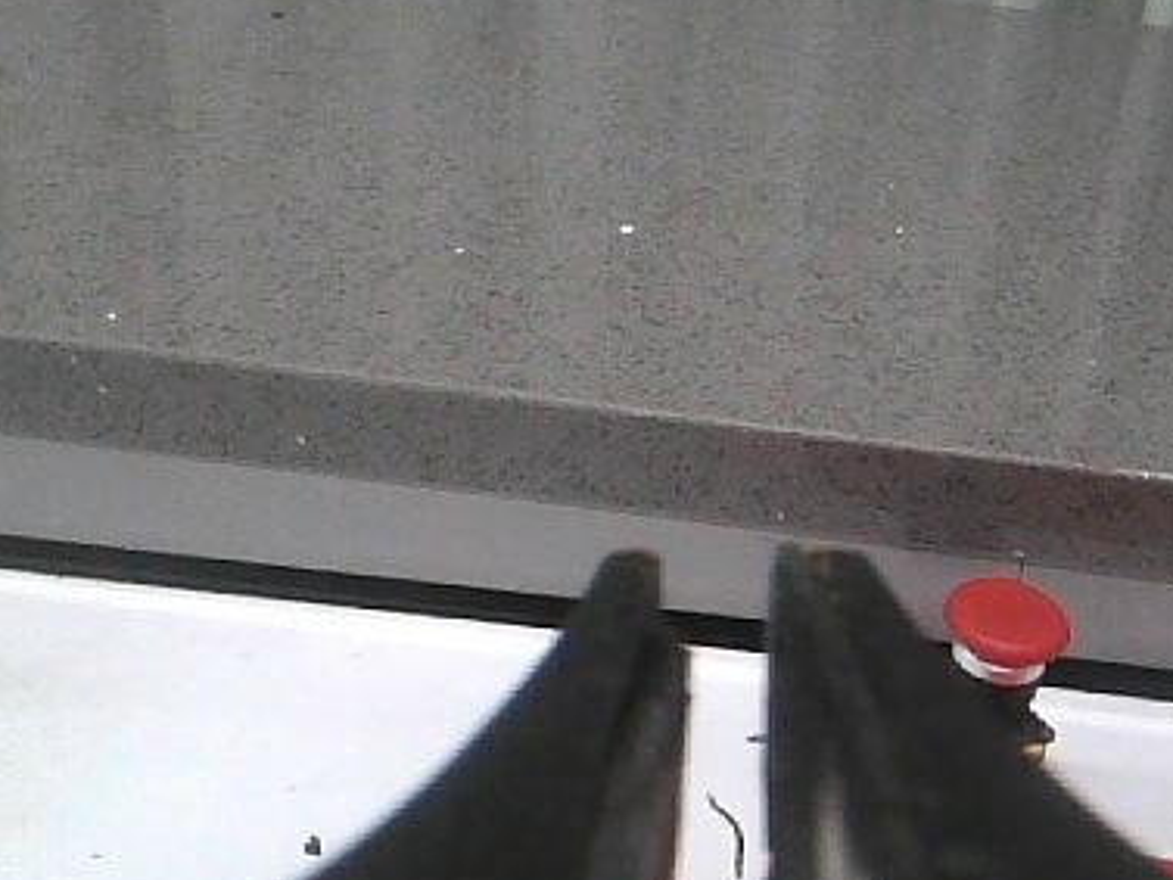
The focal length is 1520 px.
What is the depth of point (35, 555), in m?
0.564
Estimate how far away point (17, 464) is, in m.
0.543
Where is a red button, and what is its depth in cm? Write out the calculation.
Position in the image: (1003, 620)
Edge pixels: (968, 582), (1047, 661)
Size in pixels = √((1047 - 968)² + (661 - 582)²) = 112 px
Physical size ≈ 3.6 cm
Distance from the camera = focal length × physical size / size in pixels = 1520 × 3.6 / 112 = 48.9 cm
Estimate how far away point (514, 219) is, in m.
0.654
